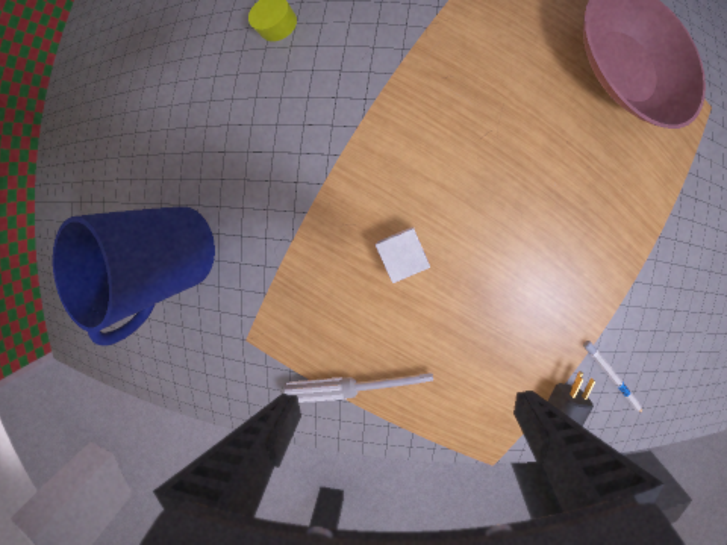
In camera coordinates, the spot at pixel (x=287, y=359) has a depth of 265 millimetres.
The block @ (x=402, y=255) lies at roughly 216 millimetres from the camera.
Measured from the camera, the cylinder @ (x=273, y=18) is 191 millimetres away.
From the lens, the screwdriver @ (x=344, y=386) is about 246 millimetres away.
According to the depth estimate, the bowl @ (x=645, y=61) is 169 millimetres from the camera.
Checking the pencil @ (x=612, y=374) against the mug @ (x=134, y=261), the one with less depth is the mug.
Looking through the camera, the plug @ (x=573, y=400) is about 210 millimetres away.
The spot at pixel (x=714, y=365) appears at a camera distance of 214 millimetres.
